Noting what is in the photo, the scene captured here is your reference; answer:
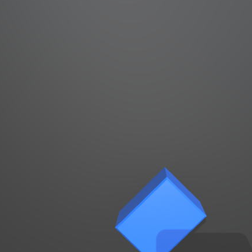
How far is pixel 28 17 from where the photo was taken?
24.2 cm

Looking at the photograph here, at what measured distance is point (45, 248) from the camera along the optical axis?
254 mm

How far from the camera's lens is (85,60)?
242mm

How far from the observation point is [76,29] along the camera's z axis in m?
0.241

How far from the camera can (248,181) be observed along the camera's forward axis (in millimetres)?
242

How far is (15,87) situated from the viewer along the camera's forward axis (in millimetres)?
247

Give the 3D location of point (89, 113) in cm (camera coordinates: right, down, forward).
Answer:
(-2.4, -0.8, 24.5)

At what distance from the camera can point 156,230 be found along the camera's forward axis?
0.215 metres

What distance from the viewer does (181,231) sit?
21.4 centimetres

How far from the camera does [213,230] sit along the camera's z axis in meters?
0.246

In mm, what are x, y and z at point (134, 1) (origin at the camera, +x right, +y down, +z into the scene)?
(6, -79, 237)
